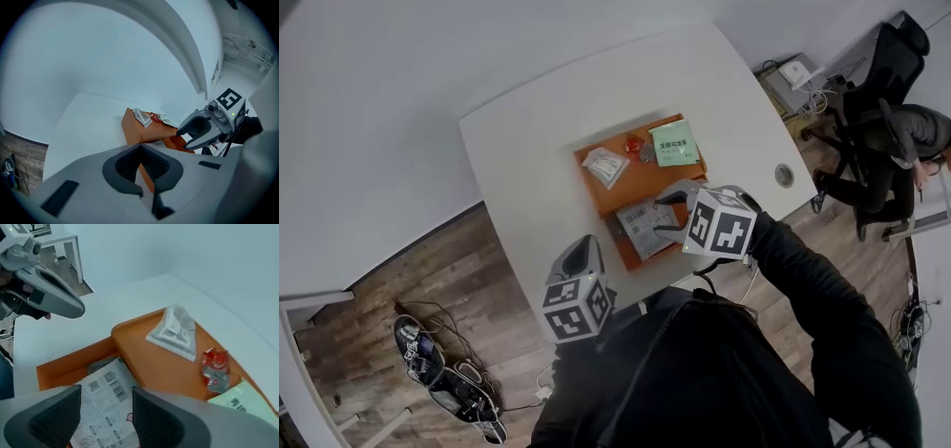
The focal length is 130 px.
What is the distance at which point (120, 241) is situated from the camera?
2.309 feet

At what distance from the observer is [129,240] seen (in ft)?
2.092

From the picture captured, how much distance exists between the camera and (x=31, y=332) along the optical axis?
24.8 centimetres

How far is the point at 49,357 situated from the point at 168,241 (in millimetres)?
588

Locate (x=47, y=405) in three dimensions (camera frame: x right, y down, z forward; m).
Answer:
(-0.051, 0.042, 0.059)

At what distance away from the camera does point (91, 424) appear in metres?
0.148

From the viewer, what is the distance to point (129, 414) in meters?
0.163

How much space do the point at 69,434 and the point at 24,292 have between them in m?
0.156

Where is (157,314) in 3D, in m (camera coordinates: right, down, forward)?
(0.032, -0.037, 0.223)

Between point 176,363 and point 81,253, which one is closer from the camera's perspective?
point 176,363

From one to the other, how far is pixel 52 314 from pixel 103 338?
0.558ft

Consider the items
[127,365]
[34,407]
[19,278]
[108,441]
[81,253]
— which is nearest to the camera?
[34,407]

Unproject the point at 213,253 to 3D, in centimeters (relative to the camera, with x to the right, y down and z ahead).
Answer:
(25.5, -25.5, 36.6)

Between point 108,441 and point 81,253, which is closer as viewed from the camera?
point 108,441

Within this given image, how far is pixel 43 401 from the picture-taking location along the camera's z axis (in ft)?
0.198

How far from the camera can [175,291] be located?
437 millimetres

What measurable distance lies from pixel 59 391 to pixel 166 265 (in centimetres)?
60.4

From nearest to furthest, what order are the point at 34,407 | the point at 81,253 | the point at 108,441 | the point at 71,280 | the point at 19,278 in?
the point at 34,407 < the point at 19,278 < the point at 108,441 < the point at 81,253 < the point at 71,280

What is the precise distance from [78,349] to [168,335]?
179 millimetres

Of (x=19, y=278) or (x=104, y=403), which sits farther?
(x=104, y=403)

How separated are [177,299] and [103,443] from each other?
15.88 inches

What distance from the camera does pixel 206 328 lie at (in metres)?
0.341

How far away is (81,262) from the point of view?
1.553 meters
